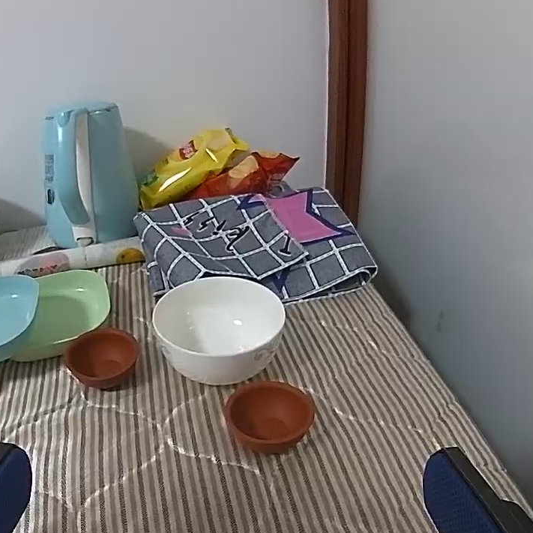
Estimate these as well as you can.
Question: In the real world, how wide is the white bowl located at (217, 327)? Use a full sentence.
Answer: To fit around the white bowl located at (217, 327), the fingers should spread 11.7cm.

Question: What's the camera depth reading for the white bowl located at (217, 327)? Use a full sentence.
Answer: The range from the camera to the white bowl located at (217, 327) is 46.3cm.

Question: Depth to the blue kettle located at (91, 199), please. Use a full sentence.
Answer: The photo places the blue kettle located at (91, 199) at a depth of 59.4cm.

